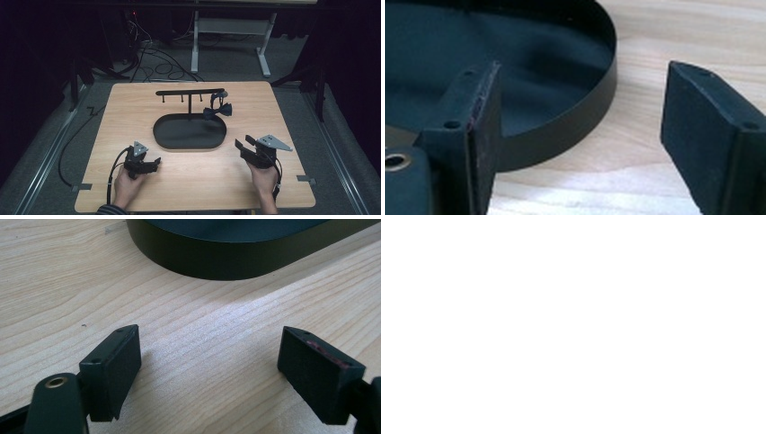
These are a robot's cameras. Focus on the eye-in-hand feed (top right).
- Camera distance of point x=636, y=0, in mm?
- 324 mm.
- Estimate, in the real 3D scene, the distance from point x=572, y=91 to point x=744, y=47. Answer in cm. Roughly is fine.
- 12 cm.
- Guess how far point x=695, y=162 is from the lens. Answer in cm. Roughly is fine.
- 9 cm.
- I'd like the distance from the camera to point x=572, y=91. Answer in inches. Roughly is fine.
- 10 in.
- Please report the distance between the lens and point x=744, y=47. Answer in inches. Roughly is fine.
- 11 in.
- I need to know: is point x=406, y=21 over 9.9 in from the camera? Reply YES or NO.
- YES.
